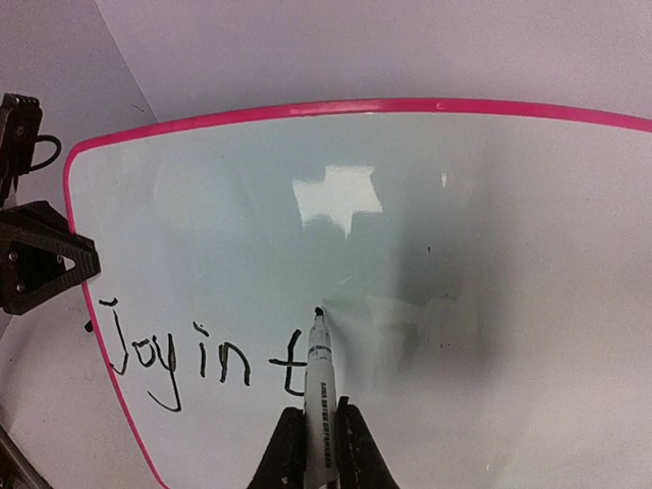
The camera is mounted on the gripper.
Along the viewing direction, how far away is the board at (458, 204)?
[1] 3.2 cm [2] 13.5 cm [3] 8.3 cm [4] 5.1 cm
[2]
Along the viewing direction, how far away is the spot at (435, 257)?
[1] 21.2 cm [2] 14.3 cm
[2]
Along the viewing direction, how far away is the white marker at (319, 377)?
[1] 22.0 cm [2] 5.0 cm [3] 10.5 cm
[3]
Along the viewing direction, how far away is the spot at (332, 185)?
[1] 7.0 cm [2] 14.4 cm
[2]
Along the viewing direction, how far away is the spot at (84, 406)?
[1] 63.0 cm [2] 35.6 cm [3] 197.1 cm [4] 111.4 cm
[2]
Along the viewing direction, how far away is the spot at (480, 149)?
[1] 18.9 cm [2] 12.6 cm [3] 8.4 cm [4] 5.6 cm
[2]
